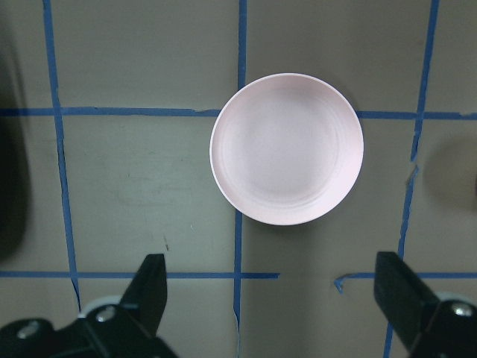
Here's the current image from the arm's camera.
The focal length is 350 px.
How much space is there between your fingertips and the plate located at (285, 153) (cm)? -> 32.0cm.
